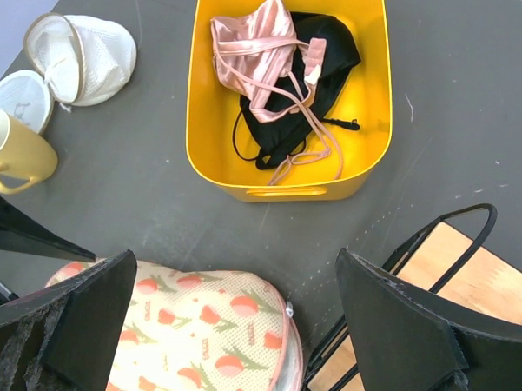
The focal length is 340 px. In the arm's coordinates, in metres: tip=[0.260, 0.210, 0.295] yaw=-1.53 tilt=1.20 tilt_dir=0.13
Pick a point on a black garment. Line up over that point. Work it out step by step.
Black garment: at (280, 136)
Going straight down, the gripper lands at: (289, 300)
Offset right in the image: about -0.001 m
Offset up in the image: about 0.200 m
Image right, in the arm's axes = (cos(yaw), sin(yaw)) = (cos(-1.53), sin(-1.53)) = (0.041, -0.999)
Image up, in the arm's axes = (-sin(yaw), cos(yaw)) = (0.999, 0.041)
Move = offset right * image right + offset up * image up = -0.001 * (0.041, -0.999) + 0.200 * (0.999, 0.041) = (0.200, 0.009) m
Goal = tip + move = (0.260, 0.210) + (0.200, 0.009) = (0.460, 0.219) m
Length of the move = sqrt(0.200^2 + 0.009^2) = 0.200 m
Lined up before moving (within 0.02 m)? 0.200 >= 0.02, so no
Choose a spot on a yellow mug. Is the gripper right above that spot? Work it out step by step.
Yellow mug: at (2, 145)
Going straight down, the gripper lands at: (289, 300)
Offset right in the image: about -0.359 m
Offset up in the image: about 0.193 m
Image right, in the arm's axes = (cos(yaw), sin(yaw)) = (cos(-1.53), sin(-1.53)) = (0.041, -0.999)
Image up, in the arm's axes = (-sin(yaw), cos(yaw)) = (0.999, 0.041)
Move = offset right * image right + offset up * image up = -0.359 * (0.041, -0.999) + 0.193 * (0.999, 0.041) = (0.178, 0.367) m
Goal = tip + move = (0.260, 0.210) + (0.178, 0.367) = (0.438, 0.577) m
Length of the move = sqrt(0.178^2 + 0.367^2) = 0.408 m
Lined up (within 0.02 m)? 0.408 >= 0.02, so no
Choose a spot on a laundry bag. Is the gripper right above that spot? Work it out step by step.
Laundry bag: at (210, 347)
Going straight down, the gripper lands at: (289, 300)
Offset right in the image: about -0.083 m
Offset up in the image: about -0.052 m
Image right, in the arm's axes = (cos(yaw), sin(yaw)) = (cos(-1.53), sin(-1.53)) = (0.041, -0.999)
Image up, in the arm's axes = (-sin(yaw), cos(yaw)) = (0.999, 0.041)
Move = offset right * image right + offset up * image up = -0.083 * (0.041, -0.999) + (-0.052) * (0.999, 0.041) = (-0.055, 0.081) m
Goal = tip + move = (0.260, 0.210) + (-0.055, 0.081) = (0.205, 0.291) m
Length of the move = sqrt((-0.055)^2 + 0.081^2) = 0.098 m
Lined up (within 0.02 m)? 0.098 >= 0.02, so no
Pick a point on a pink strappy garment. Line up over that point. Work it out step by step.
Pink strappy garment: at (254, 45)
Going straight down, the gripper lands at: (289, 300)
Offset right in the image: about -0.021 m
Offset up in the image: about 0.291 m
Image right, in the arm's axes = (cos(yaw), sin(yaw)) = (cos(-1.53), sin(-1.53)) = (0.041, -0.999)
Image up, in the arm's axes = (-sin(yaw), cos(yaw)) = (0.999, 0.041)
Move = offset right * image right + offset up * image up = -0.021 * (0.041, -0.999) + 0.291 * (0.999, 0.041) = (0.290, 0.033) m
Goal = tip + move = (0.260, 0.210) + (0.290, 0.033) = (0.550, 0.243) m
Length of the move = sqrt(0.290^2 + 0.033^2) = 0.292 m
Lined up before moving (within 0.02 m)? 0.292 >= 0.02, so no
